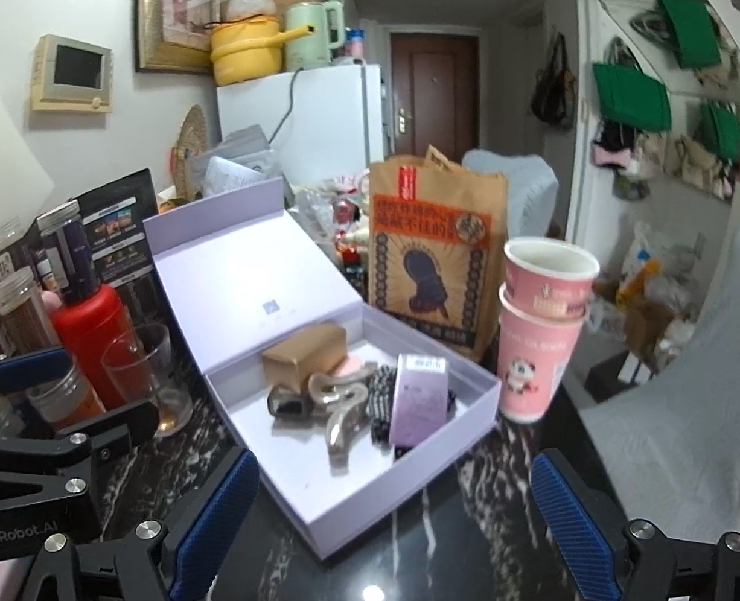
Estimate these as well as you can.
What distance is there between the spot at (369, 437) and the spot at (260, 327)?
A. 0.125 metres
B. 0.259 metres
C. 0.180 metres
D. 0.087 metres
C.
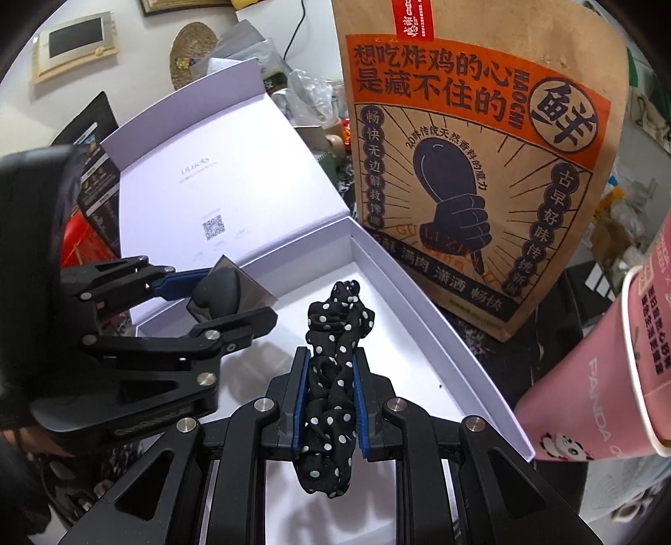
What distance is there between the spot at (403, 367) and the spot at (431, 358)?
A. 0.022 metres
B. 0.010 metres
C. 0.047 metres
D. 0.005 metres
A.
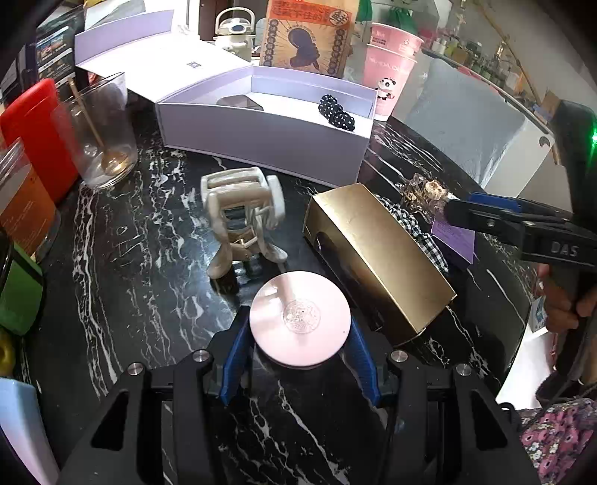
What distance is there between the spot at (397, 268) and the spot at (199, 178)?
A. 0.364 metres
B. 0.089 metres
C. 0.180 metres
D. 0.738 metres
C.
